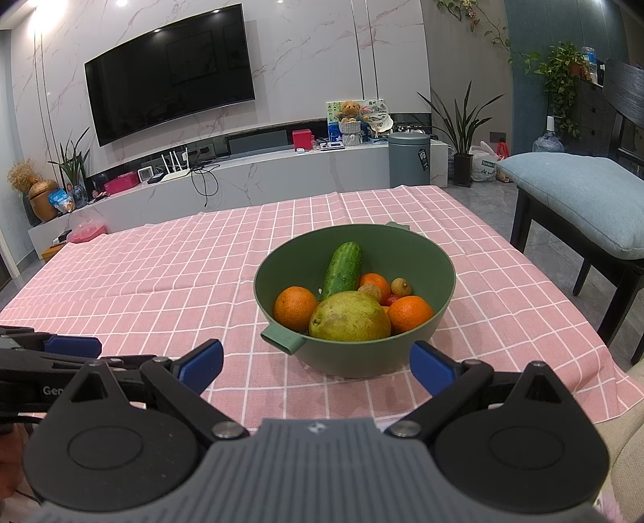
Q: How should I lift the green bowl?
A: Grip it firmly by its handles and keep it level so the contents don't roll out.
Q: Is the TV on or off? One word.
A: Off
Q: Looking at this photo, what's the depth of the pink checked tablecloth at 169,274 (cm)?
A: 46.9
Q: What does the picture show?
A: A gripper faces a green bowl of fruit and a cucumber on a pink checked tablecloth, in a living room with a wall-mounted TV.
